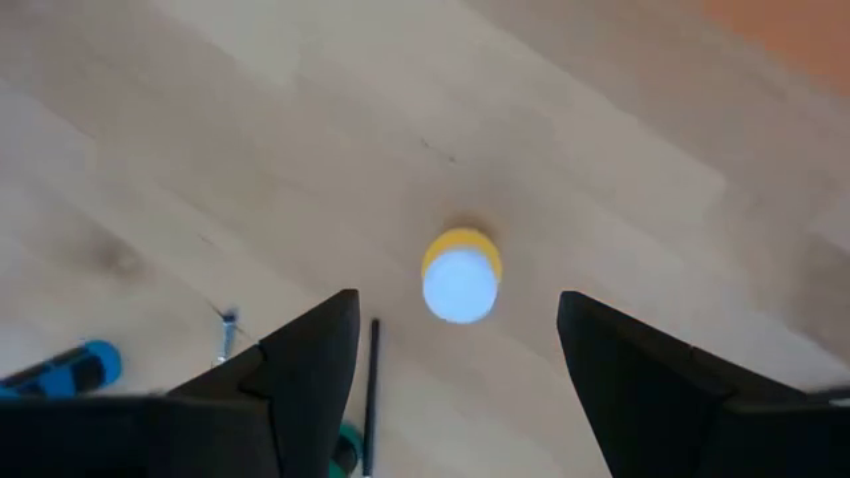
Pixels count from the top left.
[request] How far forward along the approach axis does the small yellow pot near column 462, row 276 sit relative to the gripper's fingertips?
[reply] I'd say 0.04 meters.
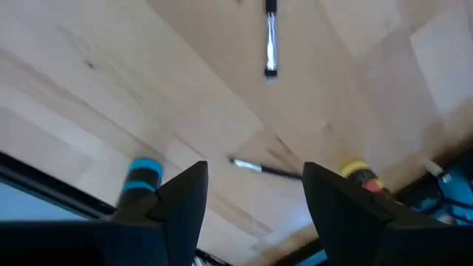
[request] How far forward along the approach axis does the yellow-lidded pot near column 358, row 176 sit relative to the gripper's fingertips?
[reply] I'd say 0.13 meters.
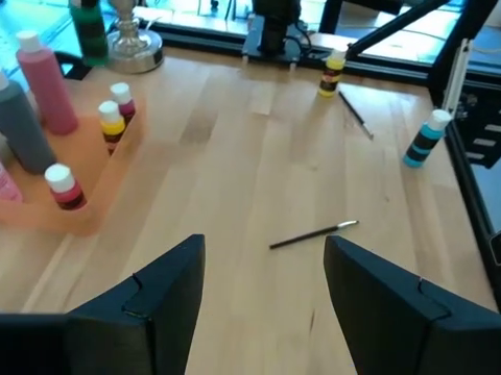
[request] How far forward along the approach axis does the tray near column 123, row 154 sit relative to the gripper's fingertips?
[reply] I'd say 0.39 meters.
